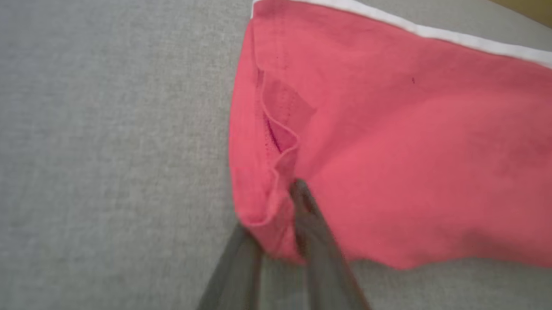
Prompt: closest to cam between the surface at column 55, row 227 and the surface at column 250, row 88?
Response: The surface at column 55, row 227

Prompt: How far does the surface at column 41, row 115 lie from the point of view of this shot? (Unit: cm)
Response: 9.8 centimetres

Prompt: I'd like the distance from the camera to the surface at column 405, row 280. (Unit: cm)
Response: 10.5 centimetres

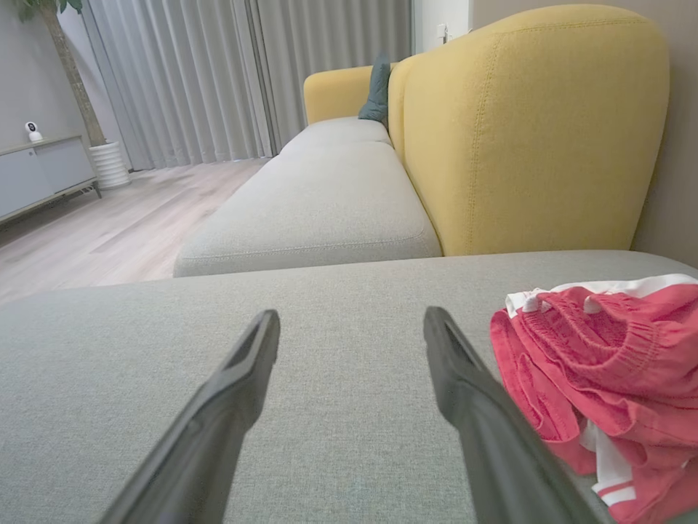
Prompt: closest to cam between the surface at column 35, row 131 and the surface at column 187, row 466?
Response: The surface at column 187, row 466

Prompt: How far does the surface at column 158, row 295 lie from the point of view of this shot? (Unit: cm)
Response: 50.1 centimetres

Prompt: I'd like the distance from the camera to the surface at column 58, row 472. (Unit: cm)
Response: 25.6 centimetres

